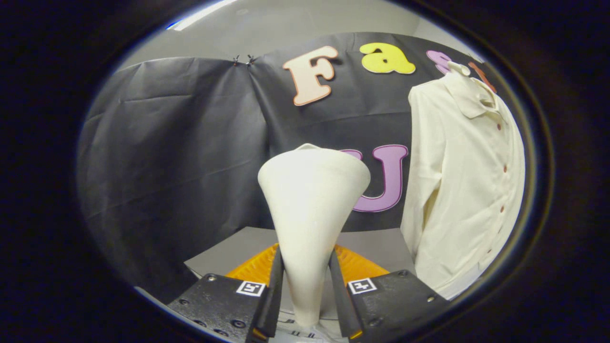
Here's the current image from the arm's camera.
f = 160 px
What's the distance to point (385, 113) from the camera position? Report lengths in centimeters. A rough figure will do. 46 centimeters
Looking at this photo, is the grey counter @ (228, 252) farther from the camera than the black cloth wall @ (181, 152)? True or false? false
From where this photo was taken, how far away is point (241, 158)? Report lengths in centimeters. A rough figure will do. 55 centimeters
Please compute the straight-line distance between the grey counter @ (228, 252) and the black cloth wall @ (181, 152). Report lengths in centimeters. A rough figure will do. 40 centimeters
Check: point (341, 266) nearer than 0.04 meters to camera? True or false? false
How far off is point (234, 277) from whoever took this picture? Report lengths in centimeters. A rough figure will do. 7 centimeters
